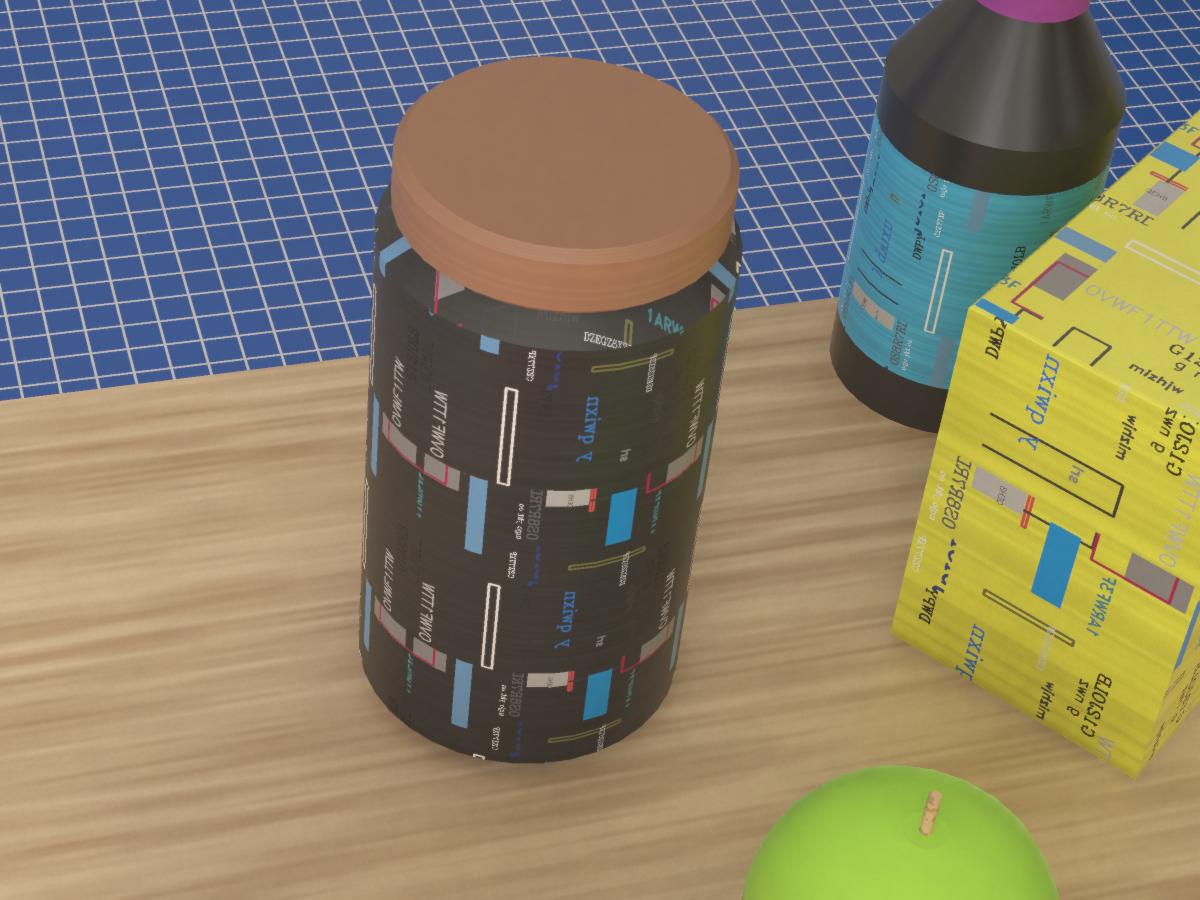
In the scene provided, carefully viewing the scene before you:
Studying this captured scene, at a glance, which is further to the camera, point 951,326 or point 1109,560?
point 951,326

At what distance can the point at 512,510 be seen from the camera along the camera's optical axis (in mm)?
498

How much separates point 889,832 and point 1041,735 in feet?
0.359

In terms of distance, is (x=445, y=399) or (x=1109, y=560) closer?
(x=445, y=399)

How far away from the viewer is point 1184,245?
55.1 centimetres

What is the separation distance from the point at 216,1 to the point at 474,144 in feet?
4.865

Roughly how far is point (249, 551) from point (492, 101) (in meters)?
0.151

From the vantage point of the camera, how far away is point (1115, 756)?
567 millimetres

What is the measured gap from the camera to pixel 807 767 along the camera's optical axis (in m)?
0.562

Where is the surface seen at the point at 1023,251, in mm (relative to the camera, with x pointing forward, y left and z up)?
(611, -102, 48)

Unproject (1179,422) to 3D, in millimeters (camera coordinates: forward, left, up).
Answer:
(509, -116, 5)

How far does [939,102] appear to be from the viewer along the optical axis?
59.5 centimetres

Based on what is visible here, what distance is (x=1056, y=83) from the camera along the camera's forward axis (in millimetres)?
589

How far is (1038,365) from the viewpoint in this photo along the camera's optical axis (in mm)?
525

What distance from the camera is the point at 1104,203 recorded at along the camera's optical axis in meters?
0.560

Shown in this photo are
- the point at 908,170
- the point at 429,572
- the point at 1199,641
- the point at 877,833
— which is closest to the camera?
the point at 877,833

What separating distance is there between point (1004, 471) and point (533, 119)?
133 mm
